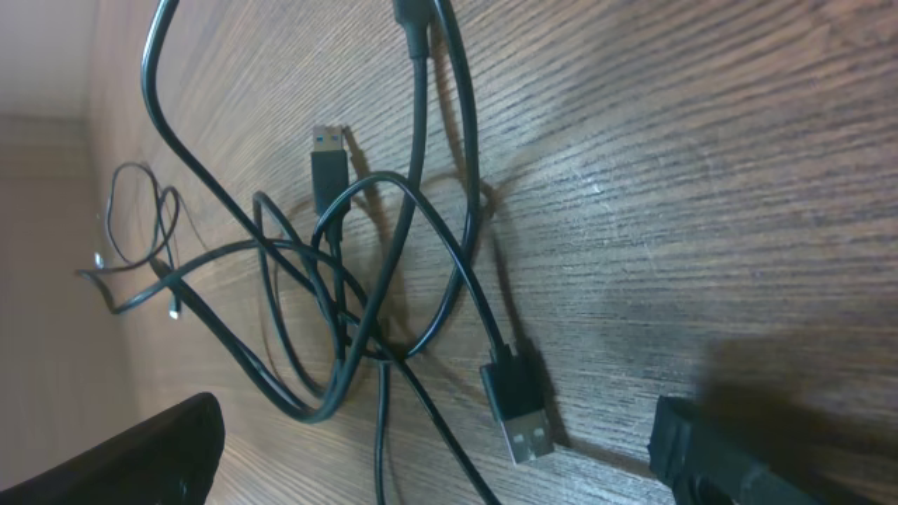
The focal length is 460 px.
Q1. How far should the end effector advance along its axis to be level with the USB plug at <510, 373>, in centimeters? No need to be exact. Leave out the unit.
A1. 3

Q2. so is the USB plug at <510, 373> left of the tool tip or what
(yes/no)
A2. no

